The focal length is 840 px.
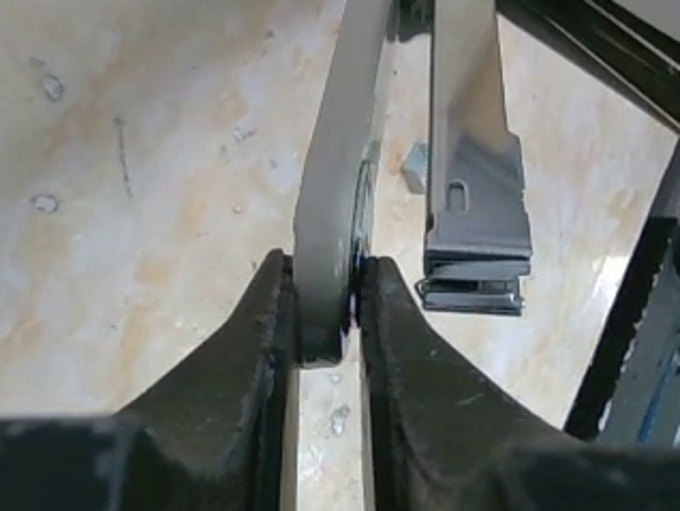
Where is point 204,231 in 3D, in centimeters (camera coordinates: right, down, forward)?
(-3.4, -0.6, 21.0)

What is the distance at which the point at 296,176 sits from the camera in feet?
0.772

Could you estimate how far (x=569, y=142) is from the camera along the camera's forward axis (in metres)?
0.384

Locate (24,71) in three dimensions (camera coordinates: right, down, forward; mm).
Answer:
(-63, -37, 164)

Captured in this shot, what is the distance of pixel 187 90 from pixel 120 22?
2.5 cm

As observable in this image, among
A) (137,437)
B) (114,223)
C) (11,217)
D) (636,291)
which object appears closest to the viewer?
(137,437)

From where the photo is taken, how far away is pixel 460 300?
138 millimetres

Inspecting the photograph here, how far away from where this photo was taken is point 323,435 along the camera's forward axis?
0.264 meters

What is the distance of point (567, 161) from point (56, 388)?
27.2 cm

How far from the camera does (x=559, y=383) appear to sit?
0.411 meters

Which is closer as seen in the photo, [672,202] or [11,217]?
[11,217]

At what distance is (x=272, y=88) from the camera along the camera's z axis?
0.222 metres

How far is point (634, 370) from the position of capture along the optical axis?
492 mm

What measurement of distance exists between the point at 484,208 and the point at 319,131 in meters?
0.033

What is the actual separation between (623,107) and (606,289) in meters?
0.096

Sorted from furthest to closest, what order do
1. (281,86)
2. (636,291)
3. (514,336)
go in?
(636,291)
(514,336)
(281,86)

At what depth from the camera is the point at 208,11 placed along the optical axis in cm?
19.9

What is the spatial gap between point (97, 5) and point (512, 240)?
103 mm

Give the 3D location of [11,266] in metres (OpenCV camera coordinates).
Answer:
(-0.067, 0.002, 0.169)

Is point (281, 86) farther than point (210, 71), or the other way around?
point (281, 86)

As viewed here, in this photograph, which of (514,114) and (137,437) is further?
(514,114)

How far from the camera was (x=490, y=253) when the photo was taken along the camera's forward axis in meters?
0.133

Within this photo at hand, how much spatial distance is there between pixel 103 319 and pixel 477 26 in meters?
0.105
